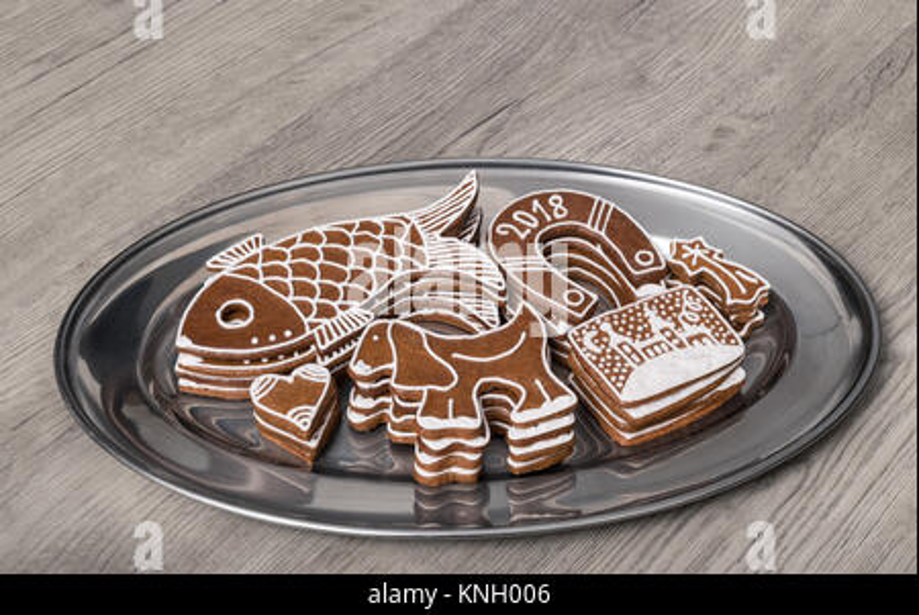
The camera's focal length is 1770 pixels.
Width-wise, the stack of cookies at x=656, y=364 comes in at 72 millimeters.
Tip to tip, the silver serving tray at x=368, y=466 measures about 350 millimeters.
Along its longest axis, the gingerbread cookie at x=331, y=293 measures 140 millimeters.
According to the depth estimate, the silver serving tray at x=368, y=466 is 729 millimeters from the camera.
